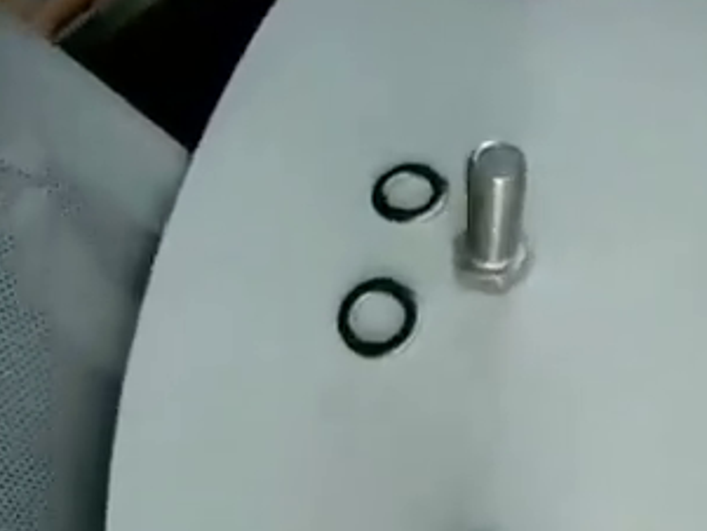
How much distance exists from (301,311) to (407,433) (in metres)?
0.07

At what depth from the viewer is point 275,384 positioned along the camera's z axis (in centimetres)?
20.1

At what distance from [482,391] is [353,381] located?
51 mm

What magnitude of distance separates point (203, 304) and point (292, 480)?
0.313ft

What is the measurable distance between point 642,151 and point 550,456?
0.17m

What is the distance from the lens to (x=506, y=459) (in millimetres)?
164

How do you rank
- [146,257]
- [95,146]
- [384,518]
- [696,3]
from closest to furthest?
[384,518], [95,146], [146,257], [696,3]

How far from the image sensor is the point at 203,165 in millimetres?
282

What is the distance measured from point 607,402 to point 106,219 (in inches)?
10.44

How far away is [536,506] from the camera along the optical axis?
15.3cm

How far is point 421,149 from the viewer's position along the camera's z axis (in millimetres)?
248

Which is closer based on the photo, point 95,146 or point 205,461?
point 205,461

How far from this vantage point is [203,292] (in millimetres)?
234

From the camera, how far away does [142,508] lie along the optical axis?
188 mm

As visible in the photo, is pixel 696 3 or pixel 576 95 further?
pixel 696 3

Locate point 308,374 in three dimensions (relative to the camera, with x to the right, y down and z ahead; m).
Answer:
(-0.019, 0.044, 0.199)

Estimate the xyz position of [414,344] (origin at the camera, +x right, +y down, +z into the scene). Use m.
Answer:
(0.024, 0.031, 0.195)

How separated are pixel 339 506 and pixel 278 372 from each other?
0.201ft

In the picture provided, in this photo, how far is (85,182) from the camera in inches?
9.61

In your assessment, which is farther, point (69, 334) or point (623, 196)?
point (69, 334)

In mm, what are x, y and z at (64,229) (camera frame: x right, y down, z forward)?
(-155, -28, 233)

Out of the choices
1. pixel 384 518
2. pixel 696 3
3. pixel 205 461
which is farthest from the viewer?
pixel 696 3

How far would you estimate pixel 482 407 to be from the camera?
176mm
